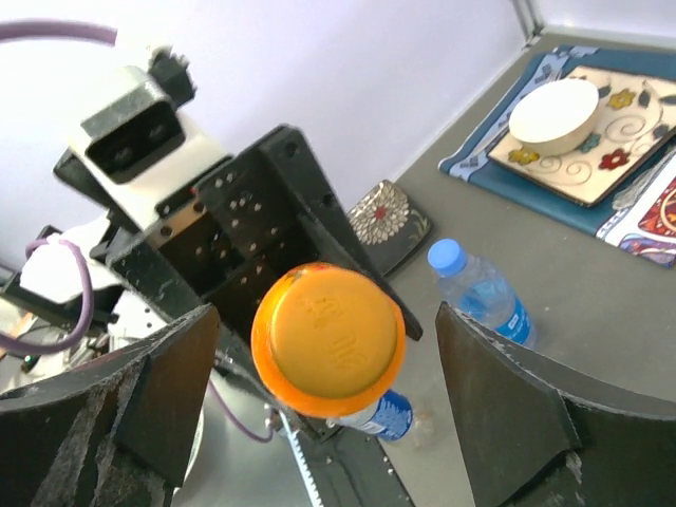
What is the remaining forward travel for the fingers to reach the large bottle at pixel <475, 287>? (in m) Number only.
0.159
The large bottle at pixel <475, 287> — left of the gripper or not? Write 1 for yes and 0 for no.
0
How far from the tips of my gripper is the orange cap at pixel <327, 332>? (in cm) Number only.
1.8
